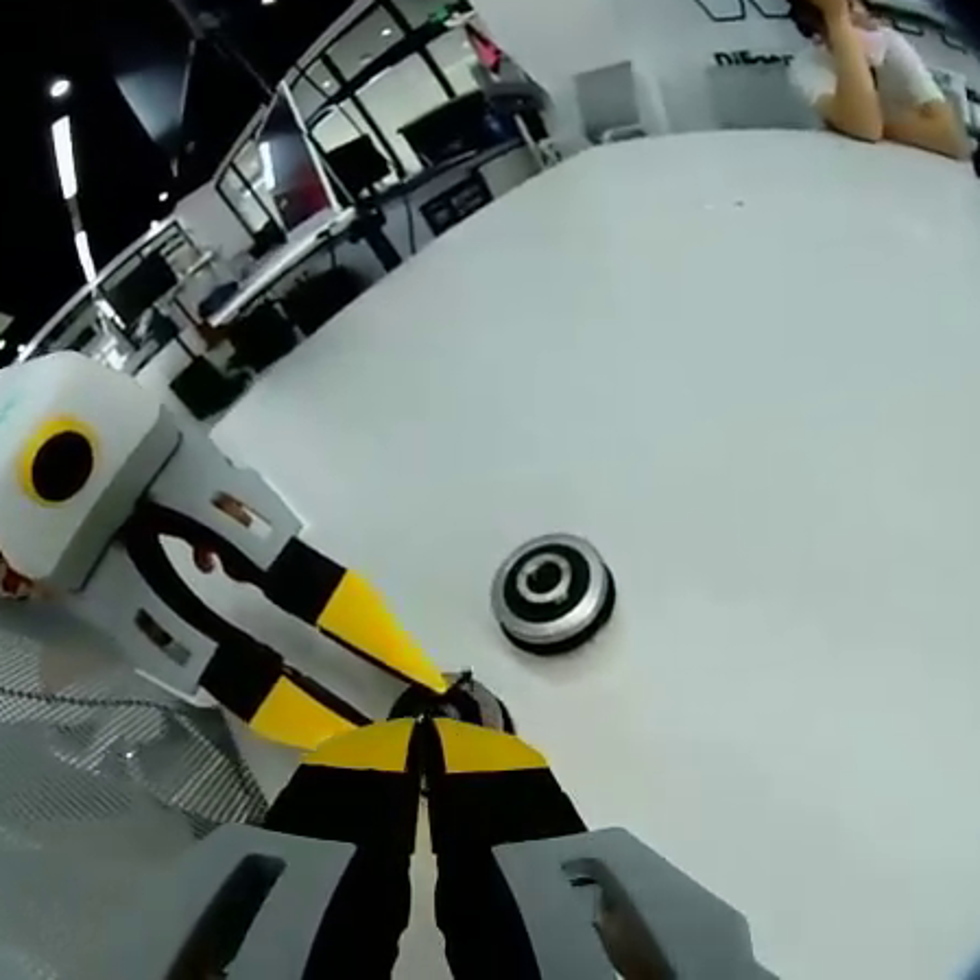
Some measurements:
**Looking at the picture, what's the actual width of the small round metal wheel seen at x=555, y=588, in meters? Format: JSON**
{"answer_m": 0.041}

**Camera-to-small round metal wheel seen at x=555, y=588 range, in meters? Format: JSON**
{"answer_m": 0.150}

